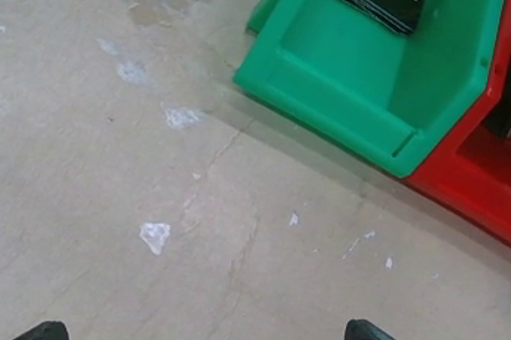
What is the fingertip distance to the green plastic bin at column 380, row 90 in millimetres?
283 millimeters.
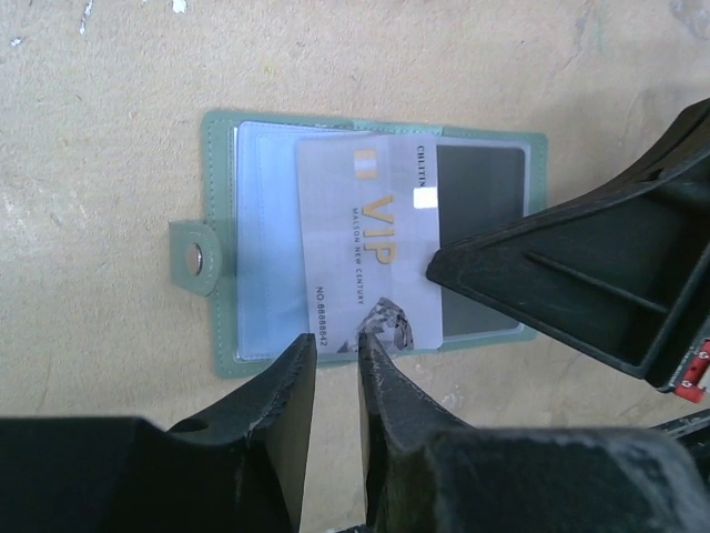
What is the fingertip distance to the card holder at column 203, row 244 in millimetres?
54 millimeters.
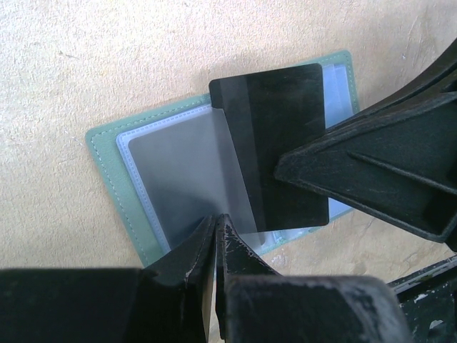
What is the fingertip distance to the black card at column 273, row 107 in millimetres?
66 millimeters.
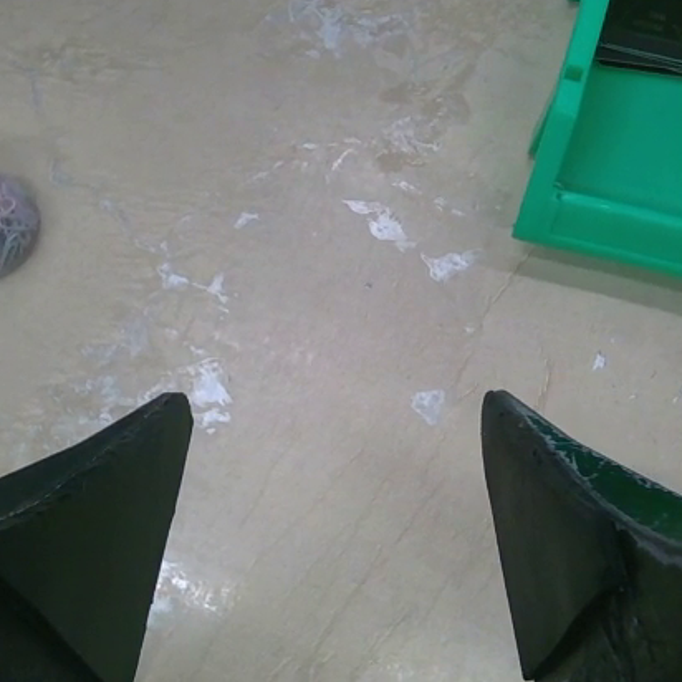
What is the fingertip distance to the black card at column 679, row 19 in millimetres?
295 millimeters.
